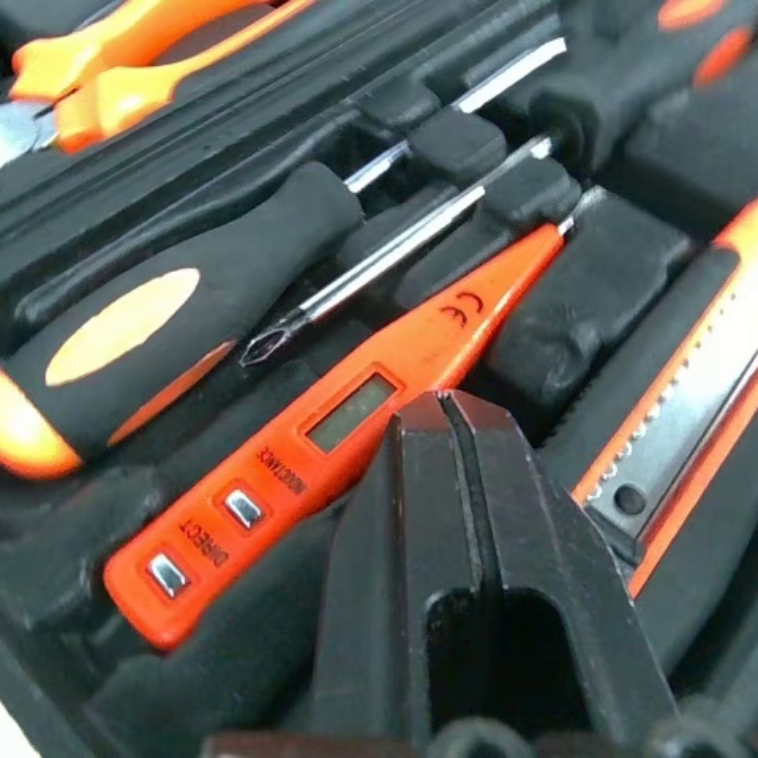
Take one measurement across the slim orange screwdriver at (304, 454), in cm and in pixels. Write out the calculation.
Actual span ≈ 10.0 cm
Opposite edges: (127, 616), (555, 226)
Span in the image = √((555 - 127)² + (616 - 226)²) = 579 px
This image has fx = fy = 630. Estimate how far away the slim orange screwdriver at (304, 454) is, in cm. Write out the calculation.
Distance from the camera = focal length × actual span / span in the image = 630 × 10.0 / 579 = 10.9 cm
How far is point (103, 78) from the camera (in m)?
0.13
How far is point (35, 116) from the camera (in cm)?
13.1
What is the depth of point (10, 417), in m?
0.10
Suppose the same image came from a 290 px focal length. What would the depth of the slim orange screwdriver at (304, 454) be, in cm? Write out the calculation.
Distance from the camera = focal length × actual span / span in the image = 290 × 10.0 / 579 = 5.0 cm
